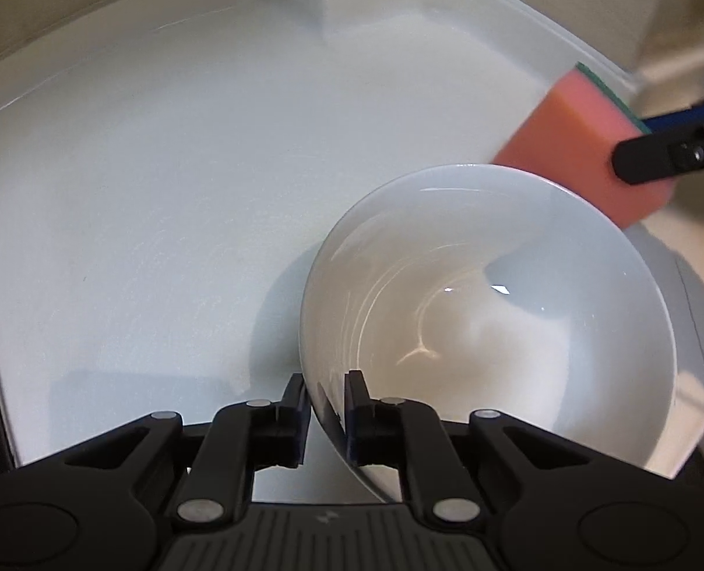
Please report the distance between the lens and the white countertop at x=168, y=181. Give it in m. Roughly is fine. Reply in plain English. Looks like 0.28 meters.
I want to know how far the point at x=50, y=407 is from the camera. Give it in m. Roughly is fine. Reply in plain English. Roughly 0.20 meters from the viewpoint.
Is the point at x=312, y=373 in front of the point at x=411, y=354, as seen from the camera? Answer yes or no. Yes
